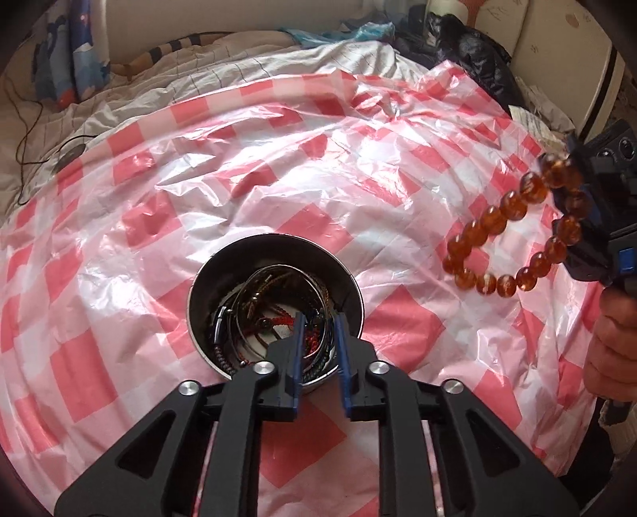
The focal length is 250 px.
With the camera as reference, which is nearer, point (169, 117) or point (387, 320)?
point (387, 320)

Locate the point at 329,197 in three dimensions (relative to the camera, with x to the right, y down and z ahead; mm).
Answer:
(13, -60, 232)

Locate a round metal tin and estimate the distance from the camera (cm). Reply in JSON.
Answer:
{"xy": [199, 290], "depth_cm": 13.1}

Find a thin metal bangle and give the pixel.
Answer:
[278, 271]

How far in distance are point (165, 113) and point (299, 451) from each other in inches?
17.28

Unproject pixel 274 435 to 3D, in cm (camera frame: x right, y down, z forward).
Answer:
(-2.5, 10.7, 11.9)

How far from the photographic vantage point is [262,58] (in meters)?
0.45

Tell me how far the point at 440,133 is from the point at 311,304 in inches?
15.43

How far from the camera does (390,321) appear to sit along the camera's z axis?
17.2cm

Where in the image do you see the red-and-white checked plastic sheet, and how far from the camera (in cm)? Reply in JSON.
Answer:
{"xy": [278, 179], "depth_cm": 25.1}

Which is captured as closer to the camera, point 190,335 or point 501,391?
point 190,335

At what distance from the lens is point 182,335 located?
0.15 meters

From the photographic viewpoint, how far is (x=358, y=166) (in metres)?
0.28

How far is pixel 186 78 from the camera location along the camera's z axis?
0.40 m

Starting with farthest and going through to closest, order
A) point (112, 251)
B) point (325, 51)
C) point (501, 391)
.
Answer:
point (325, 51), point (112, 251), point (501, 391)

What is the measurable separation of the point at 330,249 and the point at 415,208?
10.1cm

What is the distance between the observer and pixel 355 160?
0.29 m

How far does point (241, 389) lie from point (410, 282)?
0.16m

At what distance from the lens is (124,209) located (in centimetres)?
19.2

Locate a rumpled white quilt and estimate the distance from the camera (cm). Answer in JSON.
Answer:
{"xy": [239, 67], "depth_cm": 42.0}

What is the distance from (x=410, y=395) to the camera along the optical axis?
6.2cm
